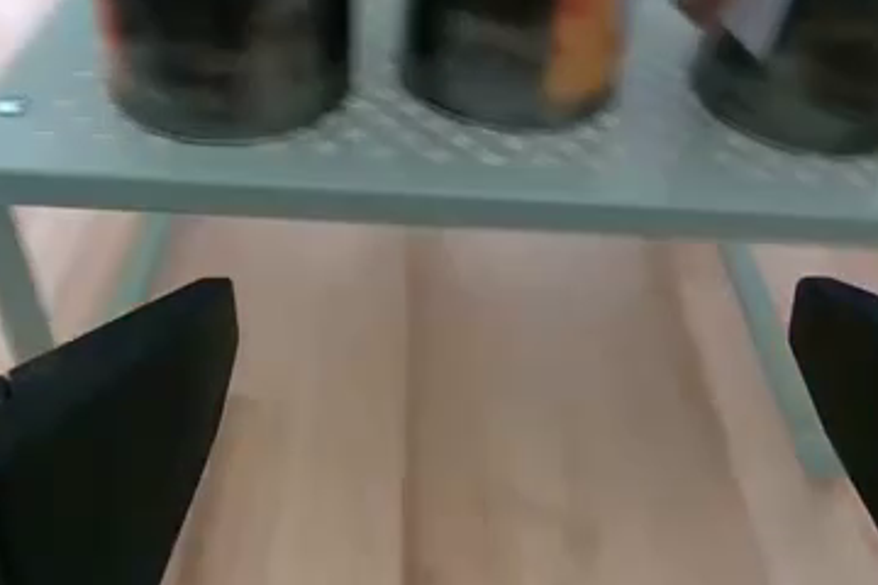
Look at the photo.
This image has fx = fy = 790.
Input: Distance of the perforated rack @ x=469, y=176 from the gripper fingertips (inches)? No need to be exact. Return JSON.
Output: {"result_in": 5}
